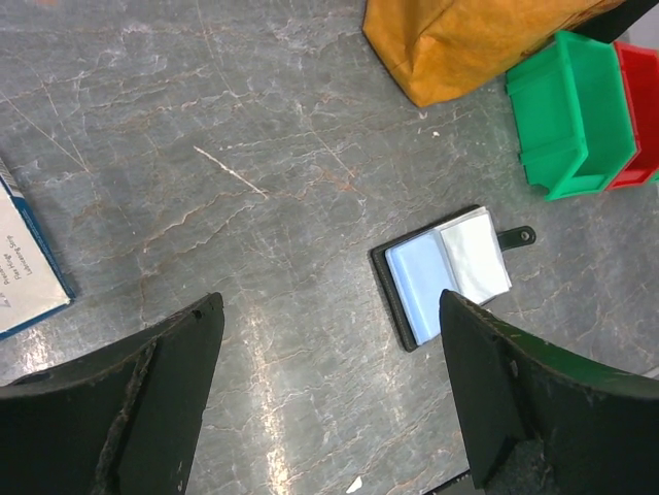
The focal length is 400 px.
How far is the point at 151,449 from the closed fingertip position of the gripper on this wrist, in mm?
75

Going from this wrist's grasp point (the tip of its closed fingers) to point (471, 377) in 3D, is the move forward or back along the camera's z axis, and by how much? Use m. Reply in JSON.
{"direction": "back", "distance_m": 0.035}

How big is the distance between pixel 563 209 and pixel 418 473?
38.4cm

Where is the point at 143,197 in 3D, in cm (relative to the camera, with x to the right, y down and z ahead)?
(-13.8, -3.7, 28.7)

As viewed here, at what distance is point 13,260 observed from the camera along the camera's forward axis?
22.2cm

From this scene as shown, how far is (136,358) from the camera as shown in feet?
0.281

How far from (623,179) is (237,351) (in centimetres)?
56.8

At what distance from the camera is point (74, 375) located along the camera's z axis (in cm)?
7.3

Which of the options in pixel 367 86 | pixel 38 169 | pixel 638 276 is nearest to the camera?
pixel 38 169

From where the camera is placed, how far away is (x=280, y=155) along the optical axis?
0.343 metres

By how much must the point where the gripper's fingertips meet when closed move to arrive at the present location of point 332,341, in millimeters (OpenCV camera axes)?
(-1, 61, 199)

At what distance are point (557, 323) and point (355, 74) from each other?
38.7 cm

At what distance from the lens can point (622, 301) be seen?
23.07 inches

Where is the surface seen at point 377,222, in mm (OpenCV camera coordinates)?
(40, -25, 385)

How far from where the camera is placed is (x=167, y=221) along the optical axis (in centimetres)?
29.4

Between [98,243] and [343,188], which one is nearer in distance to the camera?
[98,243]

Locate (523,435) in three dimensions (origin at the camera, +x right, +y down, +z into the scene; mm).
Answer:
(39, 39, 83)

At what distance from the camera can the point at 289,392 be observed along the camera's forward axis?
0.325m

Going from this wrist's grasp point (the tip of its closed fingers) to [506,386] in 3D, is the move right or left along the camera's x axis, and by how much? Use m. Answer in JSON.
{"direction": "right", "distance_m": 0.041}

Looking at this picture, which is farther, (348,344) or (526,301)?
(526,301)

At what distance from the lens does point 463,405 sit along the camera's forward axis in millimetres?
120

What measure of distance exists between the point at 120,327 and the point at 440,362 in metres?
0.290

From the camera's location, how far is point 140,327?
27.8 centimetres

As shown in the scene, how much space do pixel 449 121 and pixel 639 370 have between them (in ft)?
1.568

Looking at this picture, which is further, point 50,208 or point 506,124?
point 506,124

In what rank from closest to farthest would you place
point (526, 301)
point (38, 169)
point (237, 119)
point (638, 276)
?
point (38, 169) < point (237, 119) < point (526, 301) < point (638, 276)

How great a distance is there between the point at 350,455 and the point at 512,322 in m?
0.243
